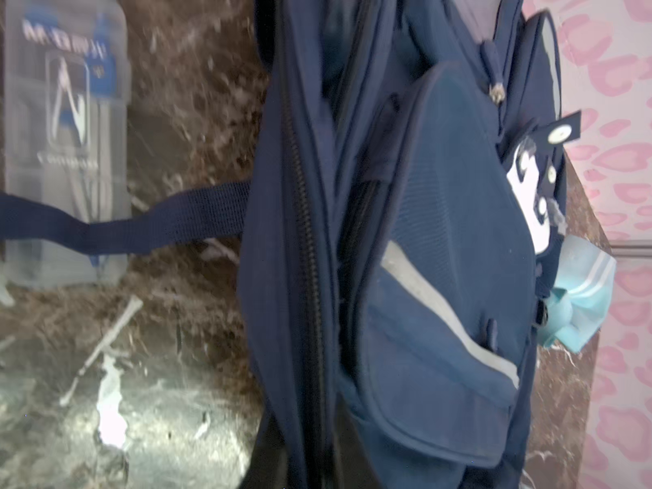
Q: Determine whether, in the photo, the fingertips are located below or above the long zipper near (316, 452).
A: above
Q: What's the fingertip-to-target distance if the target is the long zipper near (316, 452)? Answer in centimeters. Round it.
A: 3 centimetres
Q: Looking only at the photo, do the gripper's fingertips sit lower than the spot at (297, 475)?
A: no
